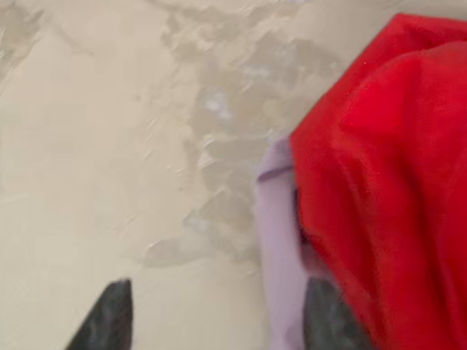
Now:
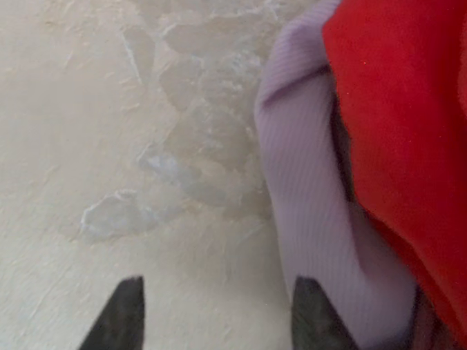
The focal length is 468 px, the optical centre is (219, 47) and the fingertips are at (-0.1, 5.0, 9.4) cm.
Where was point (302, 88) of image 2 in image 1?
[280, 174]
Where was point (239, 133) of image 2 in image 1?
[246, 209]
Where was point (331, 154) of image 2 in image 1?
[291, 206]
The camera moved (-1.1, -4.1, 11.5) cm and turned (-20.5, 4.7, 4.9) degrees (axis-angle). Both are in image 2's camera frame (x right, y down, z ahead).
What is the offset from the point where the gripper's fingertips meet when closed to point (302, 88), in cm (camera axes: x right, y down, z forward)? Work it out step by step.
Same point in image 1: (280, 174)
Lens distortion: small, but non-square pixels can throw off triangulation
Estimated depth ~ 13.4 cm
Right of the camera = (x - centre x) * depth / focal length = (302 - 219) * 13.4 / 468 = 2.4 cm
Down from the camera = (y - centre y) * depth / focal length = (88 - 47) * 13.4 / 468 = 1.2 cm
Offset = (right, down, depth) - fingertips = (2.4, 1.2, 13.4) - (-0.1, 5.0, 9.4) = (2.5, -3.8, 4.0) cm
Between the fingers? no
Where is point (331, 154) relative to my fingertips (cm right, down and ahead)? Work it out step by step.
Same point in image 1: (291, 206)
Lens distortion: small
Corrected for the turn = (291, 206) rotated by (20.5, -4.7, -4.9) degrees = (255, 28)
Shift in y = 28 - 154 = -126 px
Pixels from centre = 28 - 47 = -19 px
Depth = (focal length * move down - pixels from centre * move ahead) / shift = (468 * (-4.1) - (-19) * 11.5) / (-126) = (-1918.8 - (-218.5)) / (-126) = -1700.3 / (-126) = 13.5 cm
Right of the camera ~ 3.3 cm
Down from the camera ~ 2.9 cm
Offset = (right, down, depth) - fingertips = (3.3, 2.9, 13.5) - (-0.1, 5.0, 9.4) = (3.4, -2.1, 4.1) cm
Between the fingers? no
